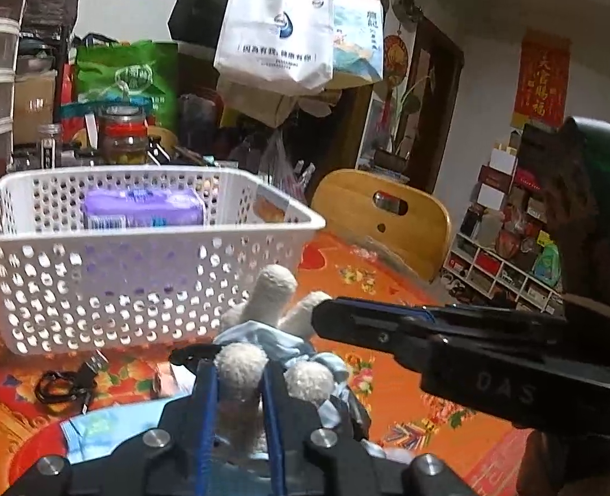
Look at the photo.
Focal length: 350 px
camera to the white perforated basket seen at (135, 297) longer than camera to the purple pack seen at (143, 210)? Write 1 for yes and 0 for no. 0
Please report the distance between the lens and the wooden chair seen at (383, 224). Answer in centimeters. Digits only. 92.6
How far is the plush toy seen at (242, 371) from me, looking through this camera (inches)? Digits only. 4.4
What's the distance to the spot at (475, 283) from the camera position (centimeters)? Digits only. 267.9
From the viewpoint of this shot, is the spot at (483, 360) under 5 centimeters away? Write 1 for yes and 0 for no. 0
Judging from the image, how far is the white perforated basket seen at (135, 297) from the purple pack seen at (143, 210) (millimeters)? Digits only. 100
